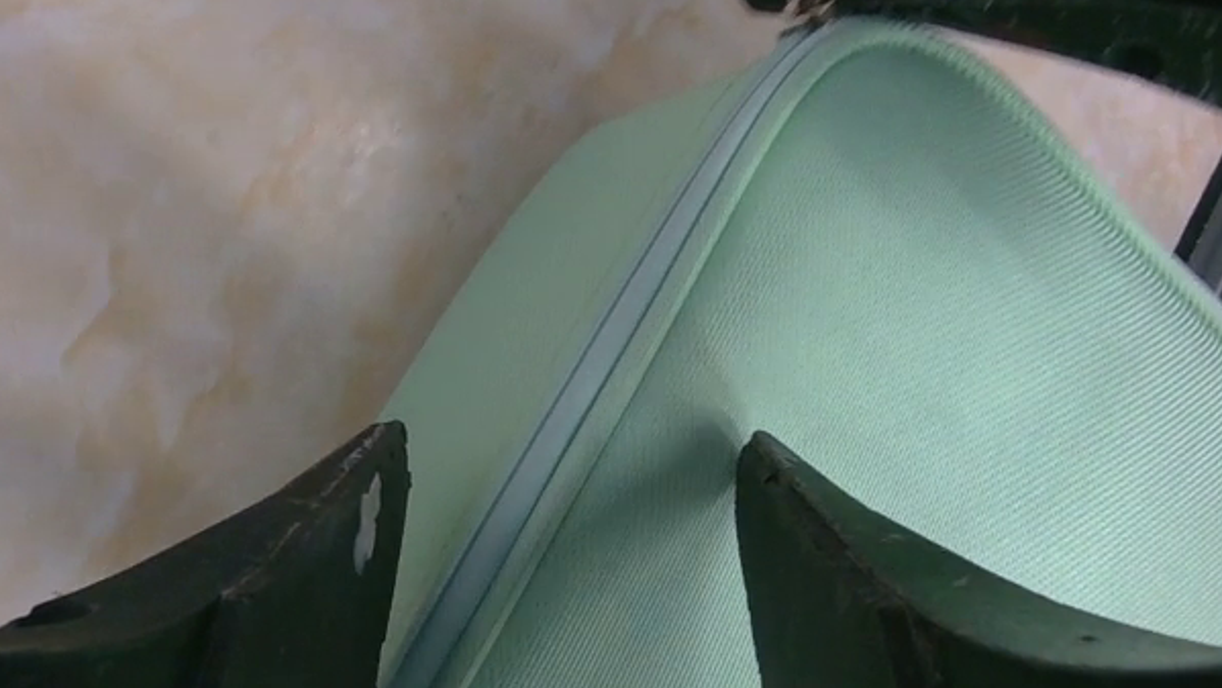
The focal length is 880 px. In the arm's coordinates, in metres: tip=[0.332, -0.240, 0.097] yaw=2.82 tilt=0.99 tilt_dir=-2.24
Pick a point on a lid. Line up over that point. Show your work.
Lid: pixel (990, 362)
Where the gripper would land: (563, 455)
Gap right in the image ≈ 0.087 m
Gap up in the image ≈ 0.016 m
Image right, in the arm's axes = (cos(yaw), sin(yaw)) = (cos(2.82), sin(2.82)) = (-0.949, 0.316)
Image up, in the arm's axes = (-sin(yaw), cos(yaw)) = (-0.316, -0.949)
Move = gap right × image right + gap up × image up = 0.087 × (-0.949, 0.316) + 0.016 × (-0.316, -0.949) = (-0.088, 0.012) m
Target = tip + move = (0.332, -0.240) + (-0.088, 0.012) = (0.244, -0.228) m
Distance to move = √((-0.088)² + 0.012²) = 0.089 m
Lined up before the move (within 0.02 m)? 0.089 ≥ 0.02, so no
